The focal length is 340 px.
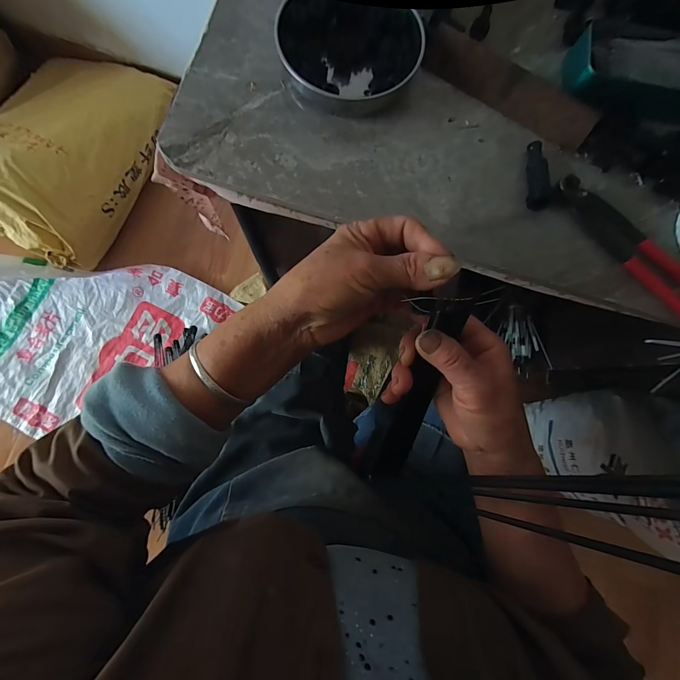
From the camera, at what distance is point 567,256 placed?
1.115 ft

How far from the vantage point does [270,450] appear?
0.443 metres

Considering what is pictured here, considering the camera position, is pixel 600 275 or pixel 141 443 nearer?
pixel 141 443

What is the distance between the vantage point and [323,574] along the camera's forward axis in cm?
21.9

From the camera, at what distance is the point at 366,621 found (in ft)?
0.647

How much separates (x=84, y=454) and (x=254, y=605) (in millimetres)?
136

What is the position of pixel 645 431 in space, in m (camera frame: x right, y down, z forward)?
(0.669, 0.200, 0.739)

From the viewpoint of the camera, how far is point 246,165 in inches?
12.92

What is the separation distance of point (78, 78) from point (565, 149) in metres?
1.467

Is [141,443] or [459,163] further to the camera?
[459,163]

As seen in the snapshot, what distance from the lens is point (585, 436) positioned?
0.842 metres

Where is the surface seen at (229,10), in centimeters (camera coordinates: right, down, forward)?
(-11.6, -34.4, 35.3)

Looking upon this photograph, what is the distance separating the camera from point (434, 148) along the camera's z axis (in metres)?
0.345

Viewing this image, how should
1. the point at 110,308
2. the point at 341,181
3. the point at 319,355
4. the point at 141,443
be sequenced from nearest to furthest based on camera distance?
the point at 141,443
the point at 341,181
the point at 319,355
the point at 110,308

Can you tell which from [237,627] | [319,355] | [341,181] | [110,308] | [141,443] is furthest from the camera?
[110,308]

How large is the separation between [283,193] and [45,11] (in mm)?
1406

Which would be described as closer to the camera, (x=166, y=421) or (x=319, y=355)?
(x=166, y=421)

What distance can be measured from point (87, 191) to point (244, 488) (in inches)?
40.28

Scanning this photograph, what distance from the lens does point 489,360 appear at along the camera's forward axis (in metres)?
0.252

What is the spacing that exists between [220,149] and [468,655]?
0.425 meters

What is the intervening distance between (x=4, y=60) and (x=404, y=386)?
5.483ft

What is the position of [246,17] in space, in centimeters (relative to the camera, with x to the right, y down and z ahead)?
(-9.9, -33.8, 35.5)

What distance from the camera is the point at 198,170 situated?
1.063 feet
